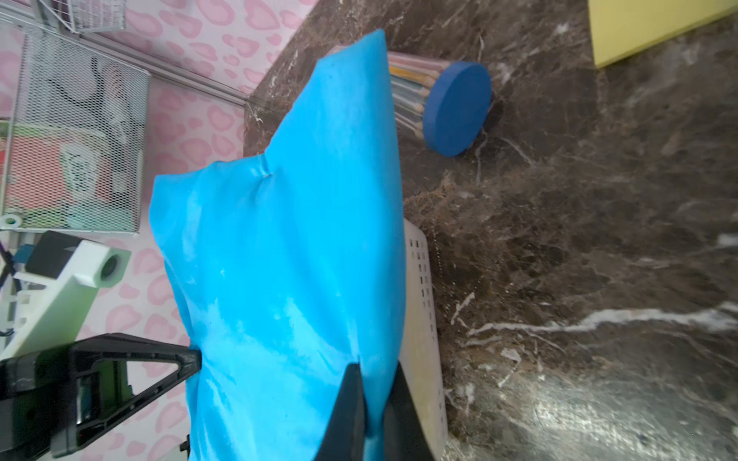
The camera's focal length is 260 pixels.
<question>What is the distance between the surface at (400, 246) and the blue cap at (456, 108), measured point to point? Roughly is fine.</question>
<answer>Looks like 17 centimetres.</answer>
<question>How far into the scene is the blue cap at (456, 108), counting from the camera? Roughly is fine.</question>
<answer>It's 21 centimetres away.</answer>
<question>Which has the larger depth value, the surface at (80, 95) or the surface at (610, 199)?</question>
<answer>The surface at (80, 95) lies farther out.</answer>
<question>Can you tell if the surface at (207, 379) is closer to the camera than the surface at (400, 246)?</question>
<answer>No.</answer>
